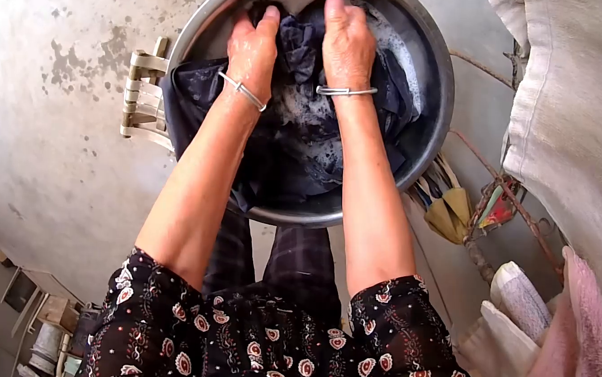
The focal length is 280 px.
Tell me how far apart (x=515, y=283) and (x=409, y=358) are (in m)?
0.120

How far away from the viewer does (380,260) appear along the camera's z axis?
0.281 meters

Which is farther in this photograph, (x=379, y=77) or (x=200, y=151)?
(x=379, y=77)

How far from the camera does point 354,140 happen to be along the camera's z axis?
0.278 m

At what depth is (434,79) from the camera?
1.015 feet

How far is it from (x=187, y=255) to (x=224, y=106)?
14.8 cm

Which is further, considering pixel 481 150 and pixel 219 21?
pixel 481 150

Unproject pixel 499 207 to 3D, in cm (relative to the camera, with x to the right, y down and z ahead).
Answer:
(29.6, 3.5, 33.4)

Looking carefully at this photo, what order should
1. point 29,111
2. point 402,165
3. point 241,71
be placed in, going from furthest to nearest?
1. point 29,111
2. point 402,165
3. point 241,71

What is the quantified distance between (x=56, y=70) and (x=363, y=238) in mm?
1287

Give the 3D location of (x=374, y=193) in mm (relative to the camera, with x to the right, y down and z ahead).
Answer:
(76, 6, 279)

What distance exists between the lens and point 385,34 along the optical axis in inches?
12.56

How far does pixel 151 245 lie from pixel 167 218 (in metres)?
0.031

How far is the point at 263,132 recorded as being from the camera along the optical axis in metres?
0.356

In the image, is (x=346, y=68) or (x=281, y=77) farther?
(x=281, y=77)

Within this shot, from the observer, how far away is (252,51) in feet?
0.788

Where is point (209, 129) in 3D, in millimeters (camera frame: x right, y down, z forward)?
(-85, -55, 245)

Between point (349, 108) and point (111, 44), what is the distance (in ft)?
3.171

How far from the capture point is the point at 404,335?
0.209 m

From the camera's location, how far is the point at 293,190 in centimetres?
42.5

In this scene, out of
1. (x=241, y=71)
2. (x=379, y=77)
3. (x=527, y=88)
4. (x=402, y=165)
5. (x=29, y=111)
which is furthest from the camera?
(x=29, y=111)

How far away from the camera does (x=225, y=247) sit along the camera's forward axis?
0.597 metres

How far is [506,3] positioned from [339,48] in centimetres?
17.5
